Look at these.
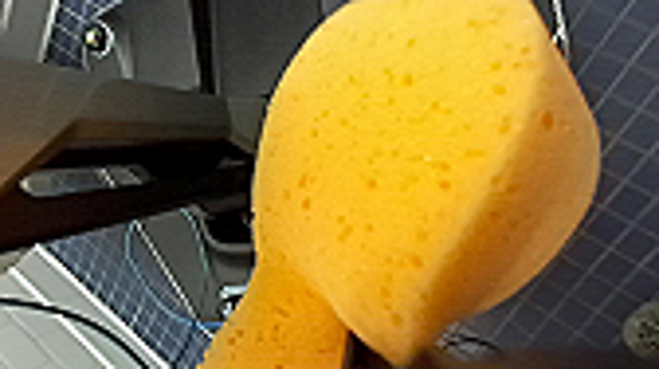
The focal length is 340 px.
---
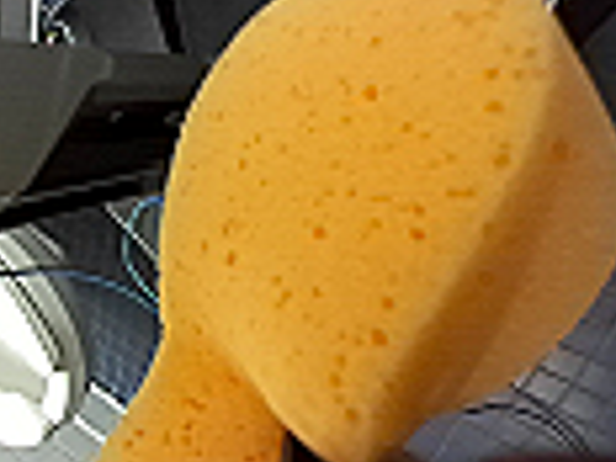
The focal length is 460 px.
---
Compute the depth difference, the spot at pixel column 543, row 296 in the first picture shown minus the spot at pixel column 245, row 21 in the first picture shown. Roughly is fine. 144 millimetres
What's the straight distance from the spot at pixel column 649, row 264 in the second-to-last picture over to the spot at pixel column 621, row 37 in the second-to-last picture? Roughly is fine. 378 millimetres
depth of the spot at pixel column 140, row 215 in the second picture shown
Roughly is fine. 616 millimetres
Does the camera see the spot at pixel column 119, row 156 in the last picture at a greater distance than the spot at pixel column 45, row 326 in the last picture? nope
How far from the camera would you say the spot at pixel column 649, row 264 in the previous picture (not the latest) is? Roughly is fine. 572 millimetres
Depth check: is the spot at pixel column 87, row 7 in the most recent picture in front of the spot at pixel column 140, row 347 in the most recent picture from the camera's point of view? yep
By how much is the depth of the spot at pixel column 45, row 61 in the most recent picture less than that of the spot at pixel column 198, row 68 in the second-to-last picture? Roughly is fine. 255 millimetres
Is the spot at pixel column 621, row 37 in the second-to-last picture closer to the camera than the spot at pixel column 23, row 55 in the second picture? nope
